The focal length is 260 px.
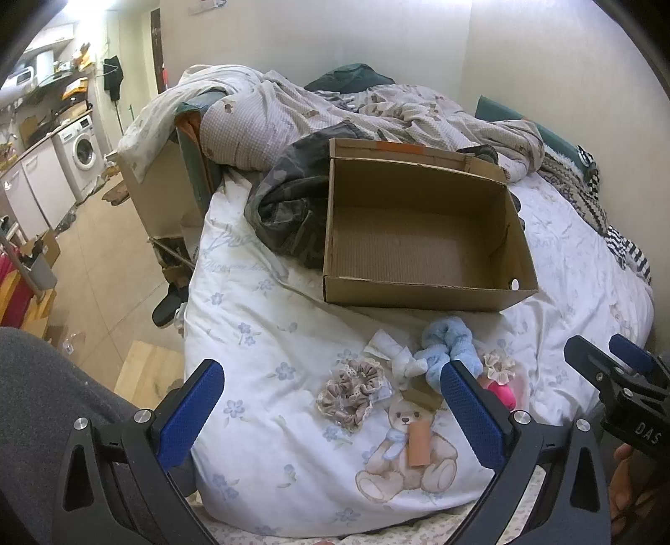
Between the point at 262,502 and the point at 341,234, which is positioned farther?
the point at 341,234

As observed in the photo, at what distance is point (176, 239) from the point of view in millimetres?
905

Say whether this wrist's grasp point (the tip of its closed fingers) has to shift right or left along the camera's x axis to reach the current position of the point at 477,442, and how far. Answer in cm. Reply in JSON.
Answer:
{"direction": "right", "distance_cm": 5.1}

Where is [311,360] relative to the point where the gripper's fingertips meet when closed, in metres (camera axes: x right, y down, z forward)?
(-0.023, 0.052, 0.157)

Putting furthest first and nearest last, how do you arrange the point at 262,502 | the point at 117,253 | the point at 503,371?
the point at 117,253 → the point at 503,371 → the point at 262,502

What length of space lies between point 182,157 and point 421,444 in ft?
2.364

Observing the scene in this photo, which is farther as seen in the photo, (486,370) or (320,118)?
(320,118)

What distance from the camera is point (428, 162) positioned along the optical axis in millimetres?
473

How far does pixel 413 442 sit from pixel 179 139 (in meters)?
0.707

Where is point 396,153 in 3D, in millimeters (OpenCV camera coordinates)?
(133, -270, 470)

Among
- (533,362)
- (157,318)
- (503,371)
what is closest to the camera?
(503,371)

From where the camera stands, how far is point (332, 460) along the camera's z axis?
0.213m

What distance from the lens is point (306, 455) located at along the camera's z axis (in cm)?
21.5

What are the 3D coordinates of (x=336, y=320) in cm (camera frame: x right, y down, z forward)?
(0.5, 4.5, 32.2)

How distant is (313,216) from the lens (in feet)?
1.269

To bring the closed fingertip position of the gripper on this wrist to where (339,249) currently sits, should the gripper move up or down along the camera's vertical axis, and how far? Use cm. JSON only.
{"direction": "up", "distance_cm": 8.8}

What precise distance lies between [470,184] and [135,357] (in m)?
0.910

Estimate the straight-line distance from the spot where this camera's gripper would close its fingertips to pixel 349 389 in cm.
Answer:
13.8

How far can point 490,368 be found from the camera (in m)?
0.251

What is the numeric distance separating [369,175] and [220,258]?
0.874ft

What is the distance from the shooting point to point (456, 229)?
40.6 cm

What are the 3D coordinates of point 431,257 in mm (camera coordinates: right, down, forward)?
(157, -44, 383)

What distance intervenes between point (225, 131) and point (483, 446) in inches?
24.19

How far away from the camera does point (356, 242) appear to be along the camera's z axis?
0.392 metres

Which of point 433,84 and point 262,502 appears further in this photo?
point 433,84

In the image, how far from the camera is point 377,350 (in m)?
0.290

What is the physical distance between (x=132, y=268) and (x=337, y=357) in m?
1.235
